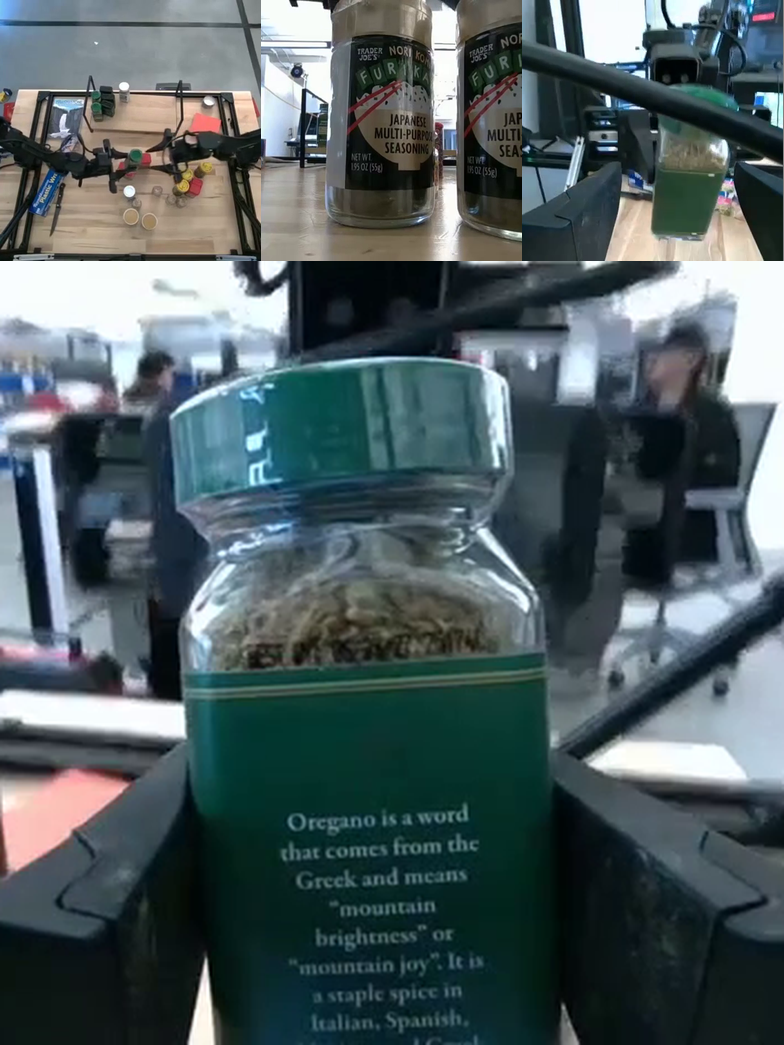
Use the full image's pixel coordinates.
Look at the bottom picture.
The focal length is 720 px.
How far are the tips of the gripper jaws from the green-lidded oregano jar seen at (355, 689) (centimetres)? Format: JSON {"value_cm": 3.4}
